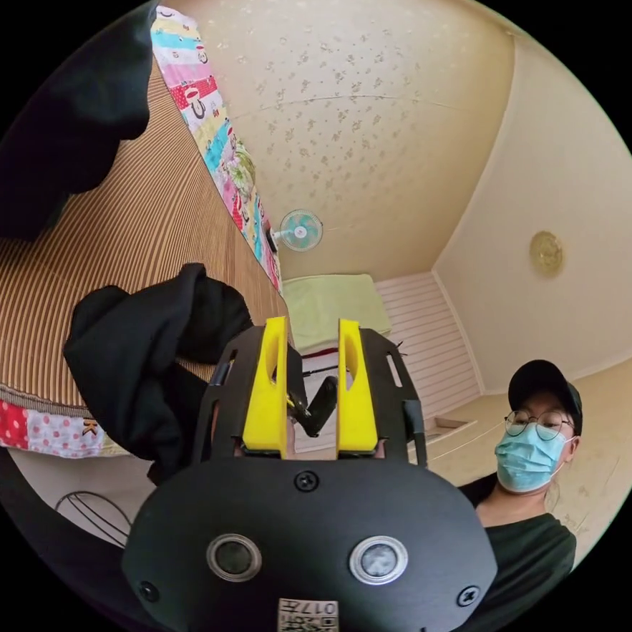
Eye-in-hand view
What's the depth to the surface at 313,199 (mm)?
1544 mm
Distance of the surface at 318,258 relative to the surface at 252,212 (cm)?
114.7 cm
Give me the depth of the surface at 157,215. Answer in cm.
33.0 cm
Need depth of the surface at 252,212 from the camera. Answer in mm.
1161 mm
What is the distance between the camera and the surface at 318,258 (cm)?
222.1 cm
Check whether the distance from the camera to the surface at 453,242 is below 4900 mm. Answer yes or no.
yes
